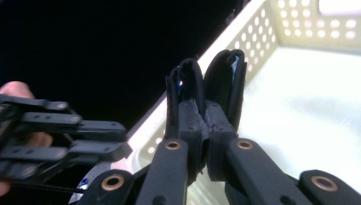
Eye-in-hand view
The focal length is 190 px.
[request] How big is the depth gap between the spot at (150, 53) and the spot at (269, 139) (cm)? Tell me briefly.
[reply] 29.1 centimetres behind.
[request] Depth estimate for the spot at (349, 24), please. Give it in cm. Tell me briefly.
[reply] That's 20.9 centimetres.
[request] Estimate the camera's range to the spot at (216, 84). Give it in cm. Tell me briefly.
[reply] 11.7 centimetres from the camera.
